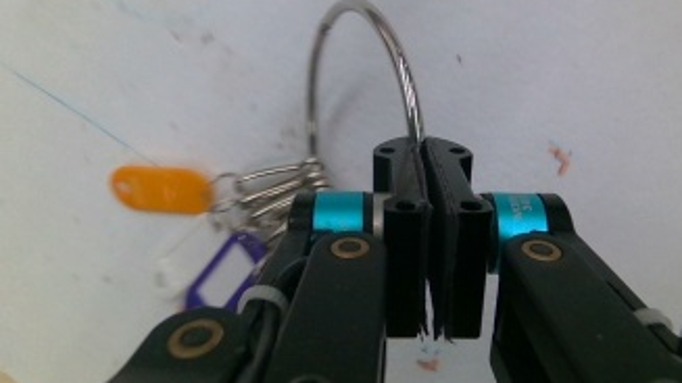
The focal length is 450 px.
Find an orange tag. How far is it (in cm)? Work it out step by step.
Pixel: (155, 190)
Edge pixels: (160, 212), (163, 168)
Size in pixels = sqrt((163 - 160)^2 + (212 - 168)^2) = 44 px
Real size ≈ 1.9 cm
Distance = focal length * real size / size in pixels = 450 * 1.9 / 44 = 19.4 cm
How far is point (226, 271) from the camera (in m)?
0.199
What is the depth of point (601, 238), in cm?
17.2
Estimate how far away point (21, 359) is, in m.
0.221
